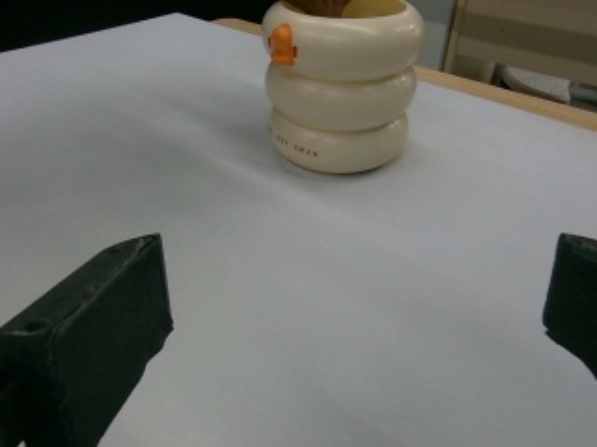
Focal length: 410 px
Operator: Next, the distance between the pot at (342, 88) and point (388, 257). Roughly is fine. Say it as you would aloud.
Robot: ten centimetres
Operator: Q: distance between point (566, 338) and point (327, 360)? Roughly is fine. Say it as you would aloud.
Robot: eleven centimetres
Operator: The pot at (342, 88) further away than point (327, 360)? Reply YES or NO.
Robot: YES
Operator: Give the 3D distance separating point (538, 341) and point (549, 23). Roughly is fine. Say it as you would aloud.
Robot: one hundred thirty-one centimetres
Operator: Which is the far one, point (388, 257) or point (566, 338)?
Robot: point (388, 257)
Operator: If you measured straight from point (540, 62) to point (92, 351) with a ruler, what would you get? Roughly is fine. Say it as you would aloud.
Robot: one hundred forty-eight centimetres
Operator: What depth does the camera see point (538, 341) at? Roughly is fine. Say it as you would aloud.
Robot: eighteen centimetres
Operator: Tell me: point (549, 23) or point (92, 351), which is nearer the camera?
Robot: point (92, 351)
